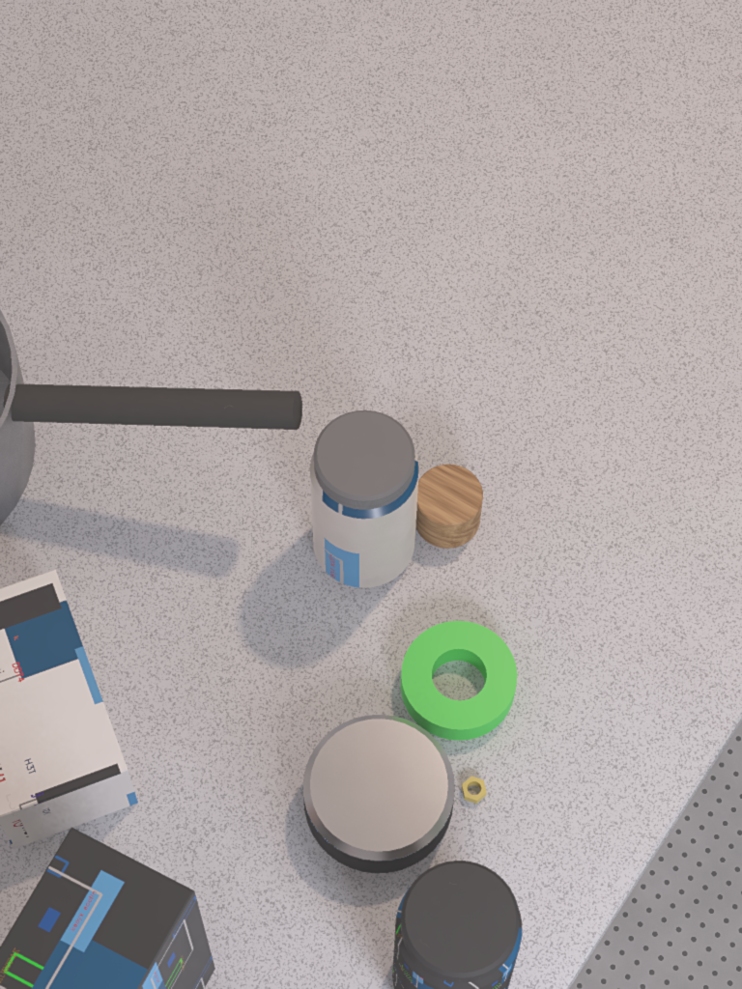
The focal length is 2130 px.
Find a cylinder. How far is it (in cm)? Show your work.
Position in the image: (448, 506)
Endpoints: (447, 548), (452, 465)
Size in pixels = √((452 - 447)² + (548 - 465)²) = 83 px
Physical size ≈ 5.0 cm
Depth = focal length × physical size / size in pixels = 2130 × 5.0 / 83 = 128.3 cm
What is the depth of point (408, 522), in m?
1.215
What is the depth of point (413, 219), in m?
1.387
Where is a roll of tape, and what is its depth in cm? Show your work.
Position in the image: (469, 650)
Endpoints: (458, 621), (458, 740)
Size in pixels = 740 - 621 = 119 px
Physical size ≈ 7.0 cm
Depth = focal length × physical size / size in pixels = 2130 × 7.0 / 119 = 125.3 cm
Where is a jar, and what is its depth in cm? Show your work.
Position in the image: (456, 930)
Endpoints: (395, 924), (522, 924)
Size in pixels = 522 - 395 = 127 px
Physical size ≈ 6.5 cm
Depth = focal length × physical size / size in pixels = 2130 × 6.5 / 127 = 109.0 cm
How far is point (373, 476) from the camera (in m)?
1.169
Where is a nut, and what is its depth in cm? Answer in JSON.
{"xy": [473, 782], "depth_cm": 121.8}
